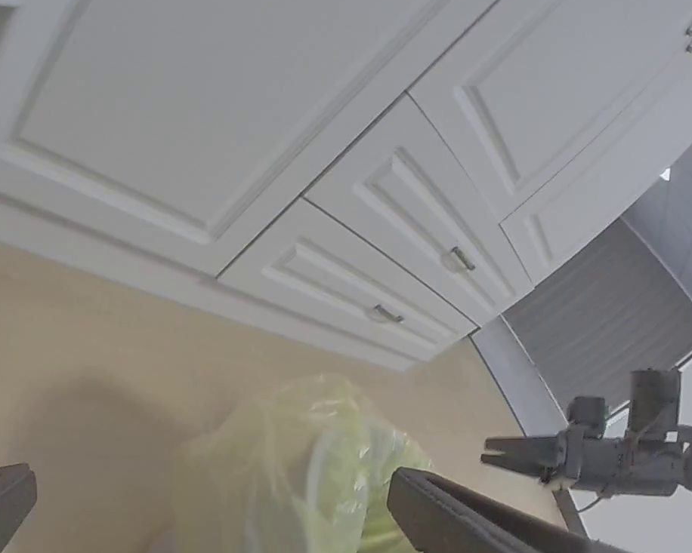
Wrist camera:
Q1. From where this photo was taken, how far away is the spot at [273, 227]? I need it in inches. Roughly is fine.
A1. ~21 inches

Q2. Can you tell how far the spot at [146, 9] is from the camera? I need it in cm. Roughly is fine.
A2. ~27 centimetres

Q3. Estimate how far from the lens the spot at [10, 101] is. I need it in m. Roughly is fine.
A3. ~0.09 metres

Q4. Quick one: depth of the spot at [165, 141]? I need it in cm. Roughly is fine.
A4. ~37 centimetres

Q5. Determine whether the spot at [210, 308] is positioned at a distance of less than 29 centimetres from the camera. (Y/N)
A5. N

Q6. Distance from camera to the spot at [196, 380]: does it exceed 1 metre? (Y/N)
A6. N

